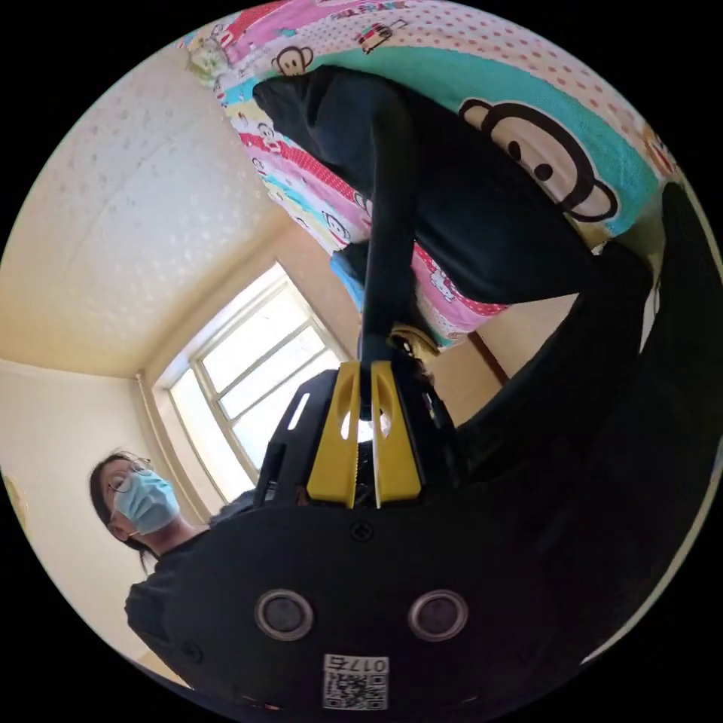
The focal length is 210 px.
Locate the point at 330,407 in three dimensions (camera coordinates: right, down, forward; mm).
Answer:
(-13, 16, 88)

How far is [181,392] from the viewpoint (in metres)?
1.959

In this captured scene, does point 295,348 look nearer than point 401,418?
No

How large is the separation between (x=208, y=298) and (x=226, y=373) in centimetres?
79.6

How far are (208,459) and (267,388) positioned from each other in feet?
3.907

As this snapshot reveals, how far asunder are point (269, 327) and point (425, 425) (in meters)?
2.099

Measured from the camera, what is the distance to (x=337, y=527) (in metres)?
0.045

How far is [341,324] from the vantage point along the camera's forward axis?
1.581 metres

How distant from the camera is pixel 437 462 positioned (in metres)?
0.067

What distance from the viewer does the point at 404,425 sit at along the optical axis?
0.080 metres

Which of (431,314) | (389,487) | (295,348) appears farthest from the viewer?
(295,348)

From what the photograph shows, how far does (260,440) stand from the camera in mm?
1857

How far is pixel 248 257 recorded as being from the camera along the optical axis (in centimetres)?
167.1

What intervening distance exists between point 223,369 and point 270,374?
0.613 m

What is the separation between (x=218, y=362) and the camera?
1.955 meters

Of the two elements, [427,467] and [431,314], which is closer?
[427,467]

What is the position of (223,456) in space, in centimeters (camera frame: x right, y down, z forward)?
(-148.0, 91.8, 186.7)

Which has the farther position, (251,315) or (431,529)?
(251,315)

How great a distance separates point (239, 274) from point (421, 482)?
220.9 centimetres

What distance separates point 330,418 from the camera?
83mm

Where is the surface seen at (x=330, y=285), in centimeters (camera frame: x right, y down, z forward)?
(-23.9, -68.0, 159.6)

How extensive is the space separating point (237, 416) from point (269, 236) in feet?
5.829

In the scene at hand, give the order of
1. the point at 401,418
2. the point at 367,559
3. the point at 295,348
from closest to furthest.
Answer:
the point at 367,559, the point at 401,418, the point at 295,348
